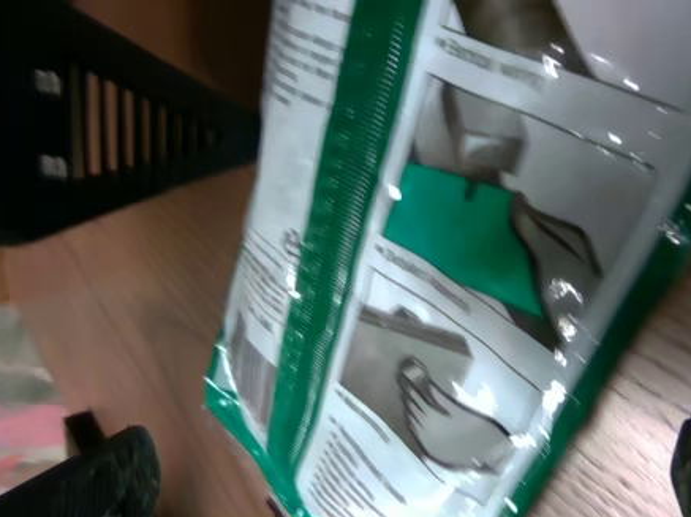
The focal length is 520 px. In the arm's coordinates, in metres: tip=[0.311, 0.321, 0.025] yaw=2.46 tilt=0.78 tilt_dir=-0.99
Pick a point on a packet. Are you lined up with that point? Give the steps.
Packet: at (506, 136)
Where the gripper would land, going straight down: (492, 421)
Error right in the picture ≈ 0.003 m
Error up in the picture ≈ 0.060 m
Picture right, in the arm's axes = (cos(yaw), sin(yaw)) = (cos(2.46), sin(2.46)) = (-0.777, 0.630)
Picture up, in the arm's axes = (-sin(yaw), cos(yaw)) = (-0.630, -0.777)
Move = error right × picture right + error up × picture up = 0.003 × (-0.777, 0.630) + 0.060 × (-0.630, -0.777) = (-0.040, -0.045) m
Goal = tip + move = (0.311, 0.321) + (-0.040, -0.045) = (0.271, 0.276) m
Length of the move = √((-0.040)² + (-0.045)²) = 0.060 m
Lined up (within 0.02 m)? 0.060 ≥ 0.02, so no
